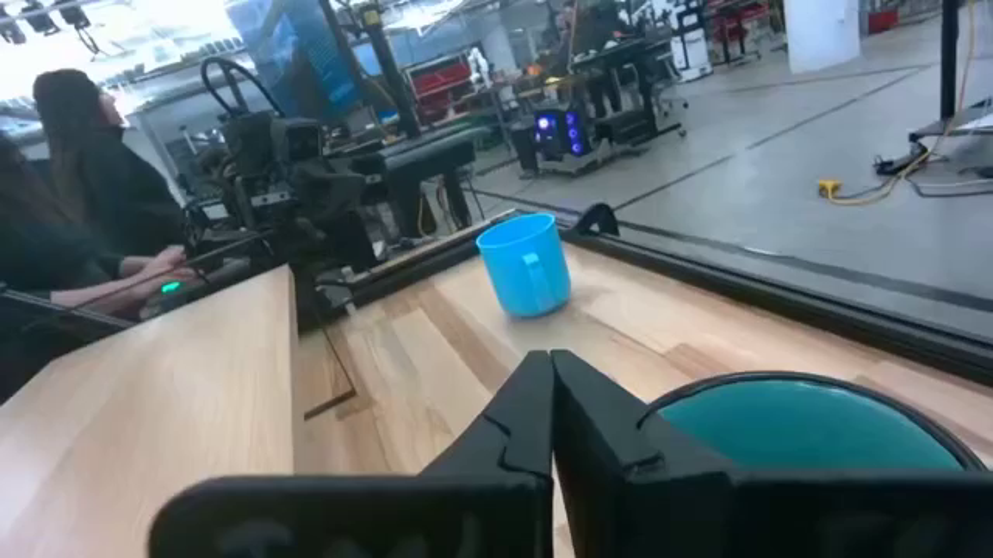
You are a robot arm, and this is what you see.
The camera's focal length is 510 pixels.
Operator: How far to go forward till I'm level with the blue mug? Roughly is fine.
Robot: Around 15 inches forward.
